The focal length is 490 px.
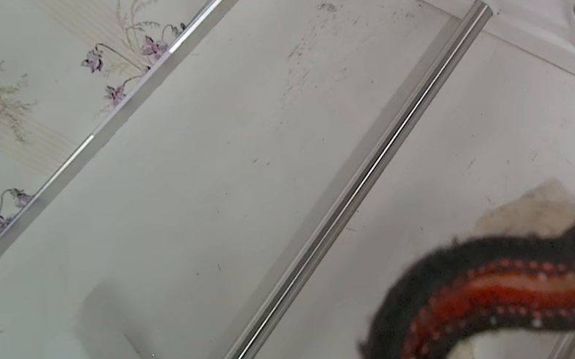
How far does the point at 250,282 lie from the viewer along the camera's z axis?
0.396 metres

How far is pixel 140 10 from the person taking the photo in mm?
521

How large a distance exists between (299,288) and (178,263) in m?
0.109

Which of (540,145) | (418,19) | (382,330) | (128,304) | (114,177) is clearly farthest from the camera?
(114,177)

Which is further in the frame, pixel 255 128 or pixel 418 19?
pixel 255 128

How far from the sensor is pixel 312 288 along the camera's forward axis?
0.367 m

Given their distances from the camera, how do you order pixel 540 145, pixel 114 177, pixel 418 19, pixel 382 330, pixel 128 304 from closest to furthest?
pixel 382 330 < pixel 540 145 < pixel 418 19 < pixel 128 304 < pixel 114 177

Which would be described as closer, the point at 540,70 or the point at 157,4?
the point at 540,70

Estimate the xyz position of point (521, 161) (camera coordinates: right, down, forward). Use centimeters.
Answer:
(16.1, -1.0, 31.9)

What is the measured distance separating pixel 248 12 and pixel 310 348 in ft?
0.979

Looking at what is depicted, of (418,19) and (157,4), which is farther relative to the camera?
(157,4)

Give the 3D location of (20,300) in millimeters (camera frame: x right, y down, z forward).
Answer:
(-207, 86, 495)

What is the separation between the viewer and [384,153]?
1.186ft

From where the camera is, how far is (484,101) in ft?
1.131

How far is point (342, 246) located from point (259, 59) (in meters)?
0.190

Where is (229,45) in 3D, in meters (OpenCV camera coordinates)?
(-0.052, -0.122, 0.491)

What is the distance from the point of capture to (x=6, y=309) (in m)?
0.498

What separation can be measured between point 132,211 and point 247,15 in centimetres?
19.3

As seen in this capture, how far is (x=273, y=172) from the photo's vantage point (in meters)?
0.418

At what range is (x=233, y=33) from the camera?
494 millimetres

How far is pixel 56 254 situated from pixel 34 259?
0.022 metres

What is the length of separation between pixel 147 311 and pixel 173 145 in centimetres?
12.9

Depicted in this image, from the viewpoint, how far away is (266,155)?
1.399 feet
